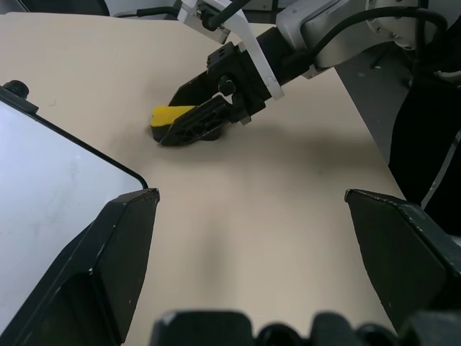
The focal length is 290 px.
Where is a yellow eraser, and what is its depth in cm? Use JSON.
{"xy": [163, 114], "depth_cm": 28.4}
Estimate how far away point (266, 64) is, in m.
0.23
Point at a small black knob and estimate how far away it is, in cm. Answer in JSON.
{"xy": [226, 86], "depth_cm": 24.3}
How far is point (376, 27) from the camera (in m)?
0.22
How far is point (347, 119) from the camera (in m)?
0.34
